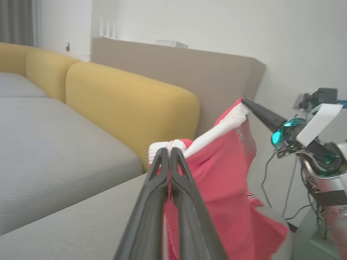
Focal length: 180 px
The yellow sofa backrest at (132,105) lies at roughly 0.94 m from the camera.
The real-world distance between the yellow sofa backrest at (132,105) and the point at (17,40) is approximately 3.15 m.
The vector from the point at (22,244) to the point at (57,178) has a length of 0.28 m.
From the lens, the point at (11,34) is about 2.62 m away.
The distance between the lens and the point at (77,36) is 1.83 m.
